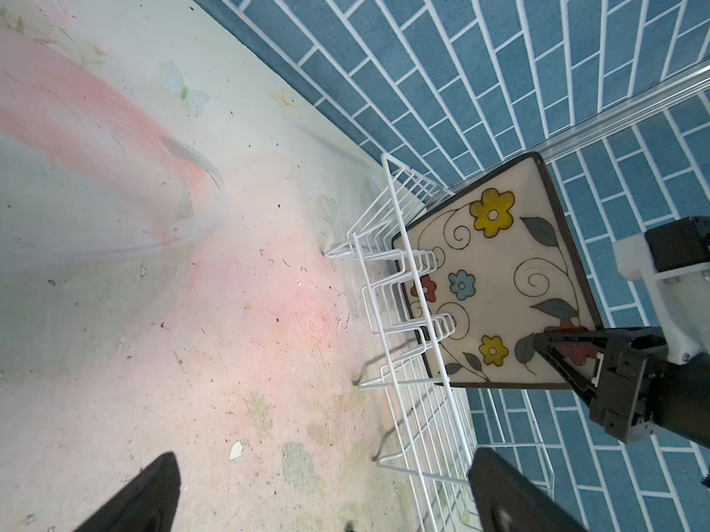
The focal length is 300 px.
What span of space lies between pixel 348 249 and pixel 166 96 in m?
0.245

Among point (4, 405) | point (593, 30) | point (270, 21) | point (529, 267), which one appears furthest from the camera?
point (593, 30)

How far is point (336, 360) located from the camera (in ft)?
1.063

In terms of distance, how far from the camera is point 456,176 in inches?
29.04

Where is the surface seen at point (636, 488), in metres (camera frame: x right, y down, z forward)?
(0.453, 0.338, 0.509)

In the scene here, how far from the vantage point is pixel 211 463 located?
0.187 m

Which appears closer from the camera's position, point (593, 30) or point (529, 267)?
point (529, 267)

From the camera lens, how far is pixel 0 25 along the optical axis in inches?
6.69

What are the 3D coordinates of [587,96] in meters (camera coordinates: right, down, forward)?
(0.399, -0.272, 0.593)

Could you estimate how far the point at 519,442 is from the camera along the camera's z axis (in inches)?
23.84

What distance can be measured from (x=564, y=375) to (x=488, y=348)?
9.0 cm

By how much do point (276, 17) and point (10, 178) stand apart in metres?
0.330

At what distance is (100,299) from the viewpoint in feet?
0.544

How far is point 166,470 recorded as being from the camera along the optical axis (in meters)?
0.075

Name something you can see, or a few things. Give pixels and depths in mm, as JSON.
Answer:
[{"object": "flowered plate", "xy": [505, 285], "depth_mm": 361}]

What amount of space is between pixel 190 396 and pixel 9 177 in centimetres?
15.7

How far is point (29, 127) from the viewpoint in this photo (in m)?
0.165

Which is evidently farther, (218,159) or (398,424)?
(398,424)
